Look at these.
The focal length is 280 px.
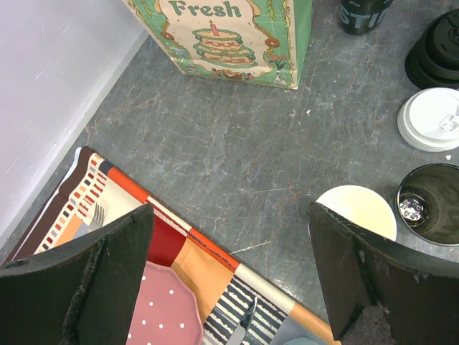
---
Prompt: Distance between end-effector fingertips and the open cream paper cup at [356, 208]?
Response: 8.4 in, roughly.

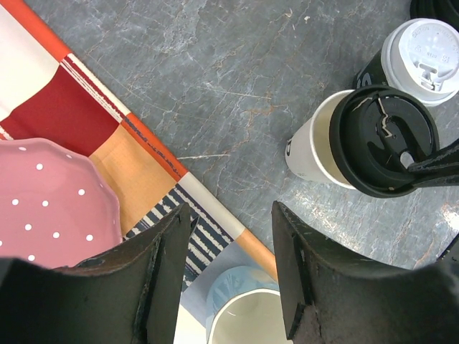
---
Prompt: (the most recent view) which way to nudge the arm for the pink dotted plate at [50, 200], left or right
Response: It's left for the pink dotted plate at [50, 200].

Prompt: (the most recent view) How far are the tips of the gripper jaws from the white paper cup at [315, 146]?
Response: Estimated at 4.9 in.

